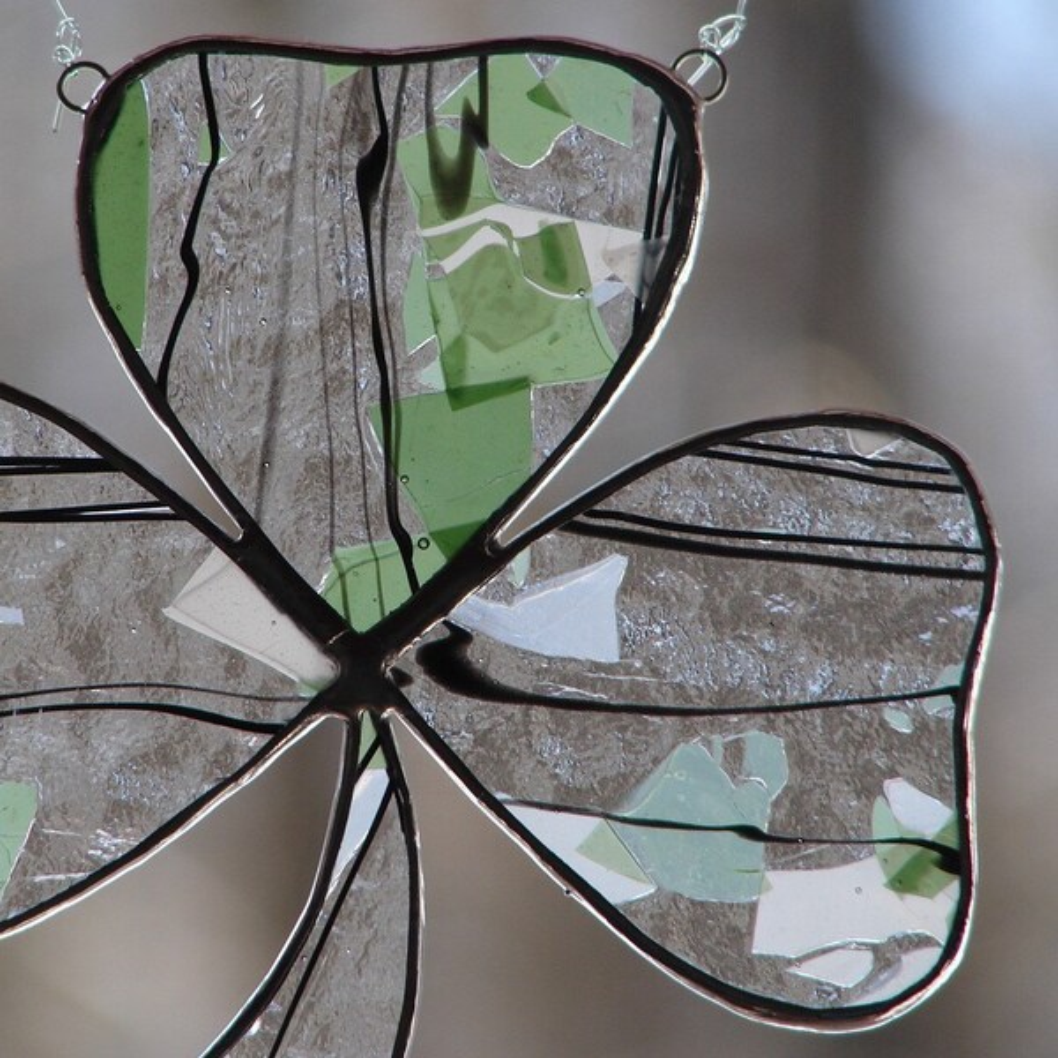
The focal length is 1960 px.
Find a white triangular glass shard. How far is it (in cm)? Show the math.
Position in the image: (556, 614)
Edges: (459, 625), (616, 607)
Size in the image = sqrt((616 - 459)**2 + (625 - 607)**2) = 158 px
Actual size ~ 1.8 cm
Depth = focal length * actual size / size in the image = 1960 * 1.8 / 158 = 22.3 cm
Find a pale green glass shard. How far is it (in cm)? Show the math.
Position in the image: (124, 212)
Edges: (127, 335), (134, 81)
Size in the image = sqrt((134 - 127)**2 + (335 - 81)**2) = 254 px
Actual size ~ 2.9 cm
Depth = focal length * actual size / size in the image = 1960 * 2.9 / 254 = 22.4 cm
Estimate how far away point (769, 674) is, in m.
0.23
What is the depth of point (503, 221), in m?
0.22
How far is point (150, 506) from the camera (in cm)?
22.8
